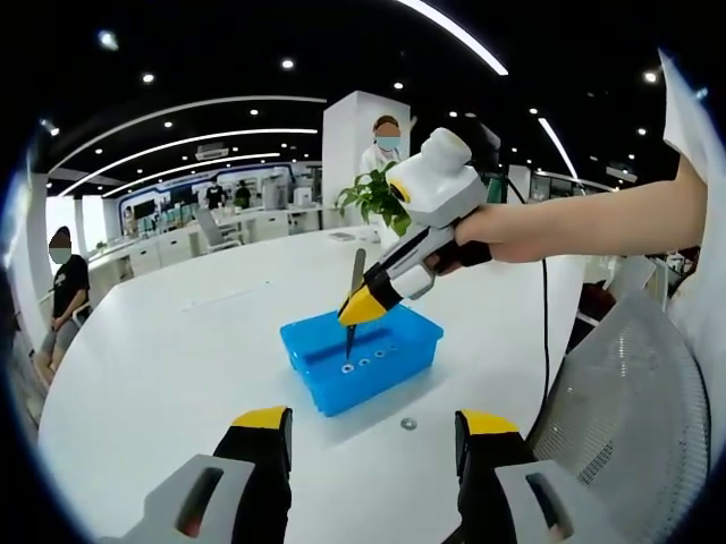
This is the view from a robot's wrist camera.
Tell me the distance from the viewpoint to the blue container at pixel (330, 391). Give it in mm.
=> 205 mm
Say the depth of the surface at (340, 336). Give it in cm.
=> 33.0 cm
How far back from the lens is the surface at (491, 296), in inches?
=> 19.5 in
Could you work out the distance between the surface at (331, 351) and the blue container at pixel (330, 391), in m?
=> 0.113 m
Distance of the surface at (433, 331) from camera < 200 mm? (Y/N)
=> N
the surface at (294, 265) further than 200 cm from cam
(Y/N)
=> N
